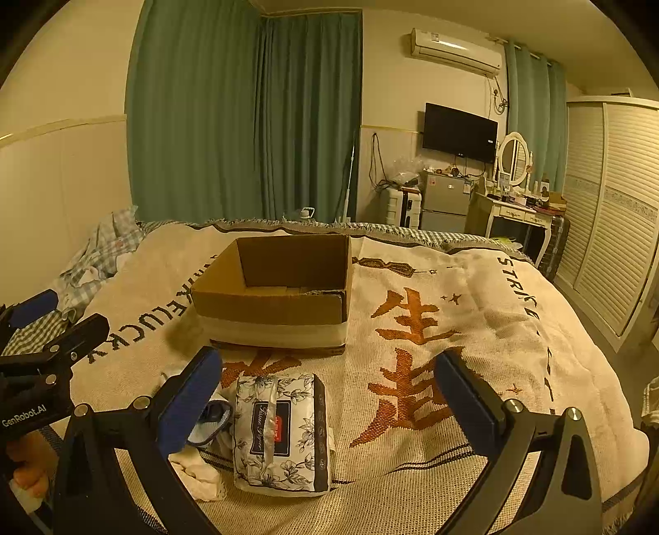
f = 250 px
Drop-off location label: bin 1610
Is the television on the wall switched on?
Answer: No, its screen is dark.
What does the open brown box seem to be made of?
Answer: Cardboard
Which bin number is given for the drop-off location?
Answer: Bin 1610
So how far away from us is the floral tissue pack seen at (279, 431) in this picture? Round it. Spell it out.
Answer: eighteen centimetres
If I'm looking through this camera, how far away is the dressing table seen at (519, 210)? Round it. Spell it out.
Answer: one hundred sixty-three centimetres
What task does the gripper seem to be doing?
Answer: Packing items into a box
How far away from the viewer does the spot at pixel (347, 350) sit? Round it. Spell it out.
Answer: thirty-five centimetres
